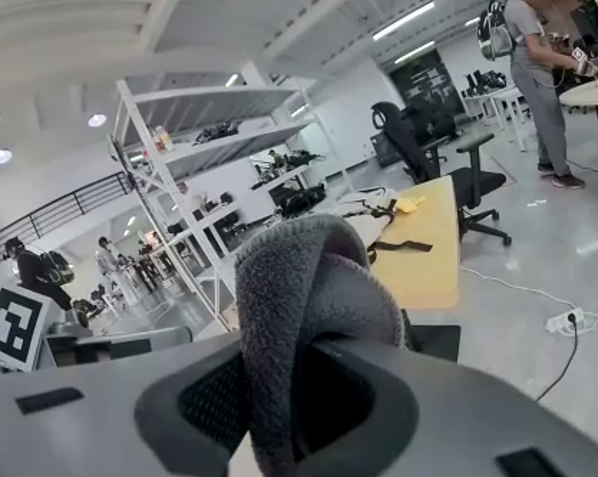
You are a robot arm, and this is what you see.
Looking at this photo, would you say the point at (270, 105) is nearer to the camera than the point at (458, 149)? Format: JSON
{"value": false}
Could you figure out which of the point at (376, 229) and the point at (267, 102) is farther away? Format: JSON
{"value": "point at (267, 102)"}
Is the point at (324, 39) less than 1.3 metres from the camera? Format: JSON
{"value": false}
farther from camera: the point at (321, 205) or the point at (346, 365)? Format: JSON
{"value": "point at (321, 205)"}
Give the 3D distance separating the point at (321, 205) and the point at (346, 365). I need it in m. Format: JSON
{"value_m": 1.95}
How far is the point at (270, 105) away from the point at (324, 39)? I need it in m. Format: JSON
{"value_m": 2.22}
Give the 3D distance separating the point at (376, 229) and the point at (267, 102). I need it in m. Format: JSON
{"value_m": 2.22}
